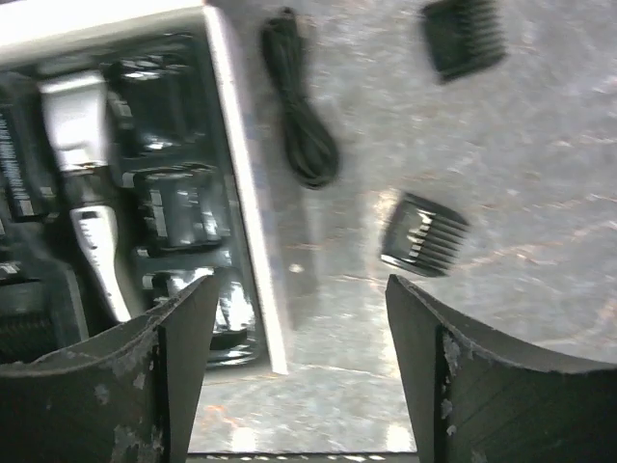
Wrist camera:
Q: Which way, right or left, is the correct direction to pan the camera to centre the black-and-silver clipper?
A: Left.
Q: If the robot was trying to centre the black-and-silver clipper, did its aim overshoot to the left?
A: No.
